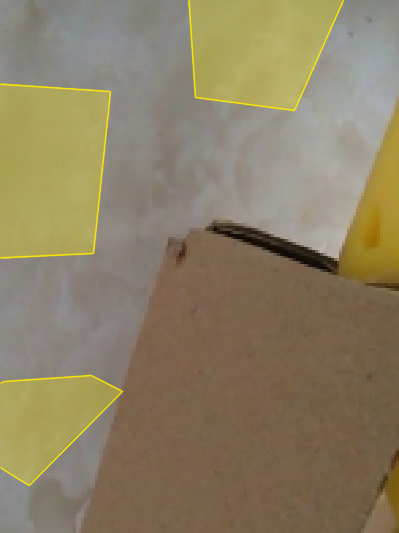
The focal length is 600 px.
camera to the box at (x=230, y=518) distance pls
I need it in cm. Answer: Depth: 8.0 centimetres.
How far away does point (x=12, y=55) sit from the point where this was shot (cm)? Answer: 25.5 centimetres.
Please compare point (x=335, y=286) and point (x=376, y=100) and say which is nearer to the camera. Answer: Point (x=335, y=286), I think.
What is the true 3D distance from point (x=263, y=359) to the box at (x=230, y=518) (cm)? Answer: About 2.3 centimetres, straight-line.
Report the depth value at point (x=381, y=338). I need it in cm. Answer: Its depth is about 7.0 centimetres.
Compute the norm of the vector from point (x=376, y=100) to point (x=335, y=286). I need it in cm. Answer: Around 18.7 centimetres.
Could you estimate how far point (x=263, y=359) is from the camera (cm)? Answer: The camera is 8.0 centimetres from point (x=263, y=359).
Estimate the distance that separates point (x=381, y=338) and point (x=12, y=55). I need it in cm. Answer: That's roughly 23.2 centimetres.
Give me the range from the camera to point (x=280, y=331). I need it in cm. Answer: I'd estimate 7.9 centimetres.
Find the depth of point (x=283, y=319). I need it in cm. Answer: It's 7.9 centimetres away.
